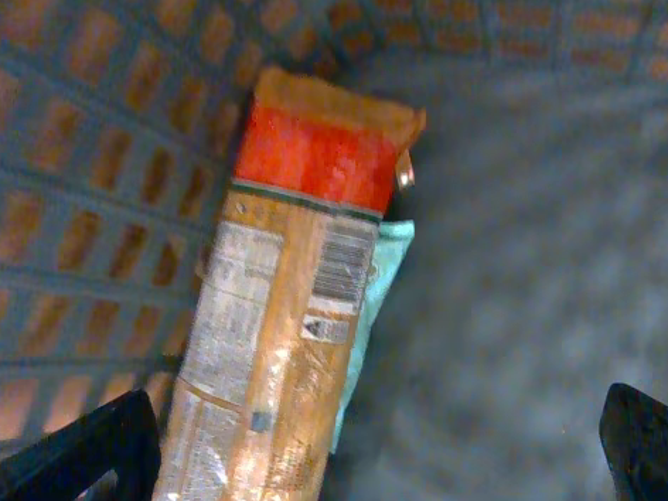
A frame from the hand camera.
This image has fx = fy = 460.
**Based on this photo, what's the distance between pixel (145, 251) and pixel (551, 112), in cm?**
21.6 cm

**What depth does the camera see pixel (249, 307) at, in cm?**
21.7 cm

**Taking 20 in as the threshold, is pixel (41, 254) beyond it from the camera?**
No

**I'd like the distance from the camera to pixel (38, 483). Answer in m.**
0.071 m

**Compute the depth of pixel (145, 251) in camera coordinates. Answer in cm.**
22.7 cm

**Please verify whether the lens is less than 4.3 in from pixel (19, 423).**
No

